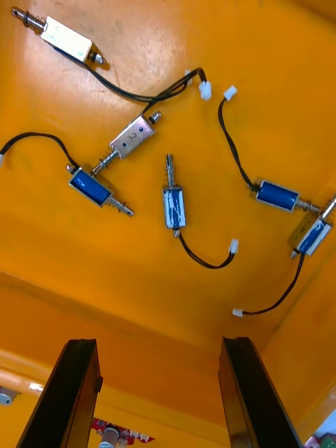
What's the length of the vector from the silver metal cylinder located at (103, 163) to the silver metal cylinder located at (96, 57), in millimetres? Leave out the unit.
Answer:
66
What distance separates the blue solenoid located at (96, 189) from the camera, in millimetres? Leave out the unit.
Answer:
196
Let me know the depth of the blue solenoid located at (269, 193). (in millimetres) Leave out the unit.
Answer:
193
